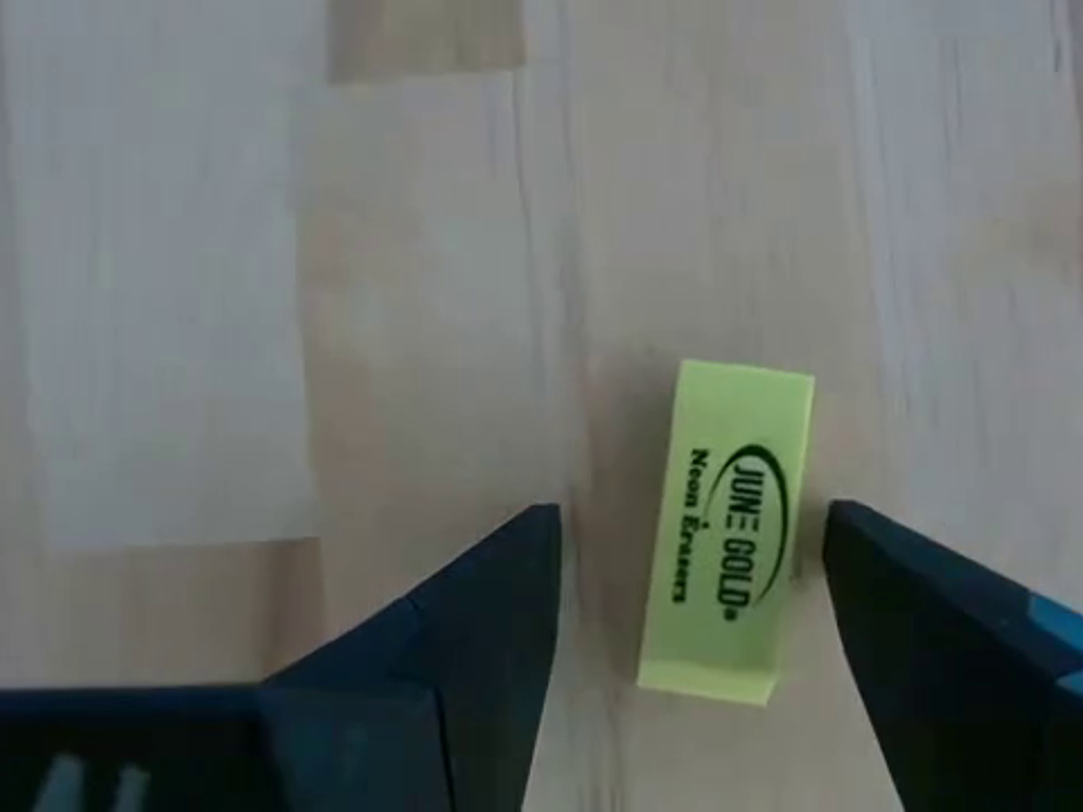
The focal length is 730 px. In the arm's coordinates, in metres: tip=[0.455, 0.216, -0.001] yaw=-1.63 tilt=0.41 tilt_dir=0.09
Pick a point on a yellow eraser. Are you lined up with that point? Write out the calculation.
Yellow eraser: at (727, 526)
Spot straight below the gripper: (705, 532)
Offset right in the picture ≈ 0.002 m
Offset up in the picture ≈ 0.002 m
Picture right, in the arm's axes = (cos(yaw), sin(yaw)) = (cos(-1.63), sin(-1.63)) = (-0.059, -0.998)
Picture up, in the arm's axes = (-sin(yaw), cos(yaw)) = (0.998, -0.059)
Move = offset right × picture right + offset up × picture up = 0.002 × (-0.059, -0.998) + 0.002 × (0.998, -0.059) = (0.002, -0.002) m
New position = tip + move = (0.455, 0.216) + (0.002, -0.002) = (0.457, 0.214) m
Length of the move = √(0.002² + (-0.002)²) = 0.003 m
Lined up (within 0.02 m)? 0.003 < 0.02, so yes
